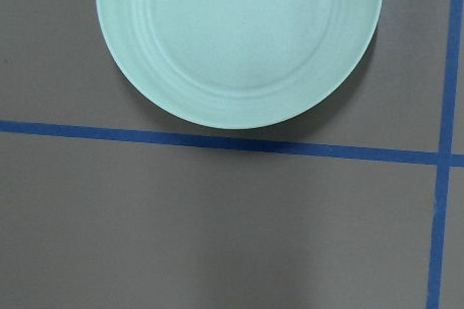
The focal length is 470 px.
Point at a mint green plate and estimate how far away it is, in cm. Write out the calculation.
Location: (236, 41)
Edges: (107, 41), (368, 41)
Span in the image = 368 - 107 = 261 px
Real span: about 20.9 cm
Distance = focal length * real span / span in the image = 470 * 20.9 / 261 = 37.6 cm
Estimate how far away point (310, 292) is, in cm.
39.3
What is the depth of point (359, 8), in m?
0.37
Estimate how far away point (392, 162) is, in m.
0.39
